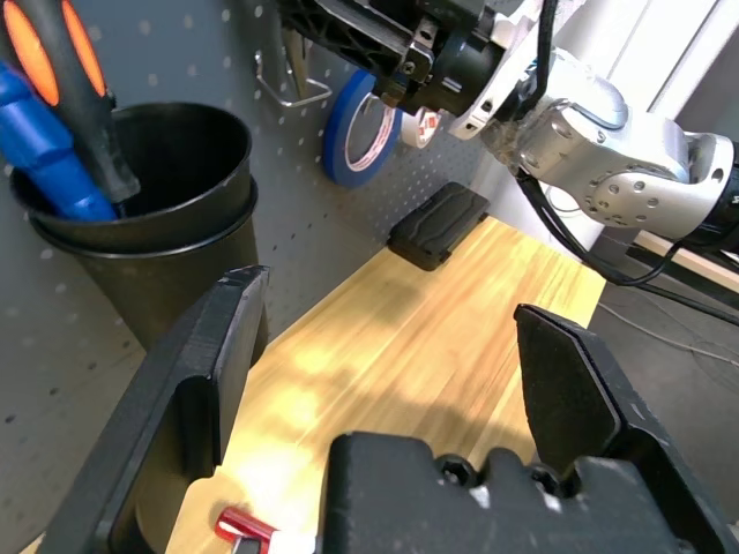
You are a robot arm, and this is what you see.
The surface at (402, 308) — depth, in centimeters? 59.1cm
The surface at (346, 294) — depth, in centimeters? 59.4cm
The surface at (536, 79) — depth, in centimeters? 25.1cm
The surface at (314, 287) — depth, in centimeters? 52.9cm
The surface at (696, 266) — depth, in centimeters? 184.0cm
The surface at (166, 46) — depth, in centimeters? 23.0cm
